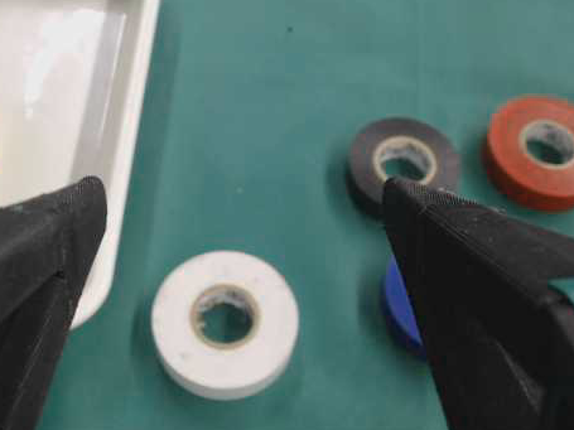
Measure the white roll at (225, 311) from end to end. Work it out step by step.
Real size ~ 7.8 cm
Endpoints: (225, 251), (225, 399)
Apparent size = 399 - 251 = 148 px
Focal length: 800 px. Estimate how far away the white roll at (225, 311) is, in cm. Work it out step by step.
Depth = focal length * real size / apparent size = 800 * 7.8 / 148 = 42.2 cm
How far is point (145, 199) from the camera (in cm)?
47.2
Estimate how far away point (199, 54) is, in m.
0.534
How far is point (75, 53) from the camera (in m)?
0.530
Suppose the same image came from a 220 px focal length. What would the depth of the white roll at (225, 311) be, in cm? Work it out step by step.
Depth = focal length * real size / apparent size = 220 * 7.8 / 148 = 11.6 cm
